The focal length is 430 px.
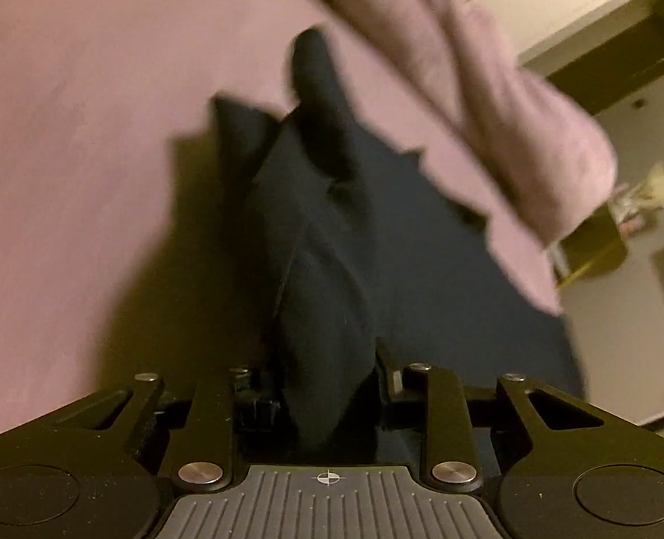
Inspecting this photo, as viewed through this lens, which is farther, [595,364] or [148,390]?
[595,364]

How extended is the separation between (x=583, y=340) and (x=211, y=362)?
2.333 meters

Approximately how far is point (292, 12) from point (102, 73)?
360mm

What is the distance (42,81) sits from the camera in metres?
0.204

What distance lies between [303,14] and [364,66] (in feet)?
0.404

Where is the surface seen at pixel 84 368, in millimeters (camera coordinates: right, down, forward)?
(-115, 48, 173)

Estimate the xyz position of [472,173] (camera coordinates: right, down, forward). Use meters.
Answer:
(0.258, -0.173, 0.741)

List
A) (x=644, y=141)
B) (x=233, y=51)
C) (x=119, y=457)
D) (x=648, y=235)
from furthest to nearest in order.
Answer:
(x=644, y=141)
(x=648, y=235)
(x=233, y=51)
(x=119, y=457)

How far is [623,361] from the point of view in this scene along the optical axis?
1.781 m

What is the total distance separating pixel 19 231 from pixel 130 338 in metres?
0.080

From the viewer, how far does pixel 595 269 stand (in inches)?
86.37

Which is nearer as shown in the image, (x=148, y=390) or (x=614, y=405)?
(x=148, y=390)

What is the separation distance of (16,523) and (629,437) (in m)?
0.103

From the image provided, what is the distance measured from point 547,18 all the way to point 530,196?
1.708 meters

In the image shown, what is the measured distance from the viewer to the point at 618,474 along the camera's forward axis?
0.176 ft

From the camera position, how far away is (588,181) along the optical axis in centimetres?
77.6

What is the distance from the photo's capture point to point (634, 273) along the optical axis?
197.5 cm

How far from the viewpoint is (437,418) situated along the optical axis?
0.080 m

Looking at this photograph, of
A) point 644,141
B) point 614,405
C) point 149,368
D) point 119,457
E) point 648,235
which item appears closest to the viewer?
point 119,457

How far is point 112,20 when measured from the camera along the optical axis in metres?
0.266

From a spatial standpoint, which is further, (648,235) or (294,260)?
(648,235)

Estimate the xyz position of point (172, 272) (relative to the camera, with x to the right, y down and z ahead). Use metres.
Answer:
(-0.091, 0.002, 0.234)

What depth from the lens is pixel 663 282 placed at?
179.6cm
